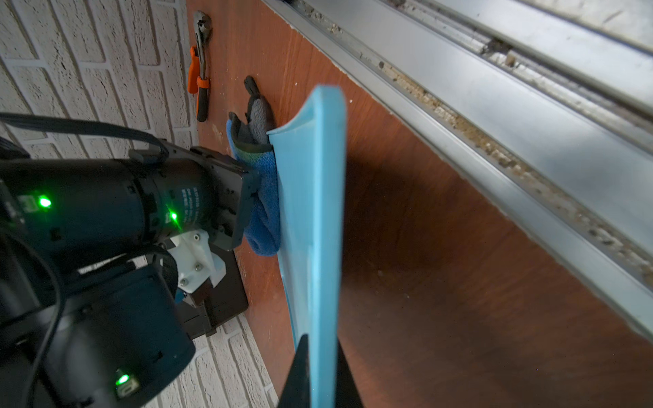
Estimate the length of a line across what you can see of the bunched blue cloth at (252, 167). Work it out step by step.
Physical size ≈ 20.6 cm
Edge pixels: (248, 75), (257, 254)
Size in the image = √((257 − 248)² + (254 − 75)²) = 179 px
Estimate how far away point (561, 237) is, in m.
0.094
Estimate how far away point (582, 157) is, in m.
0.085
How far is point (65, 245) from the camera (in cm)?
11.8
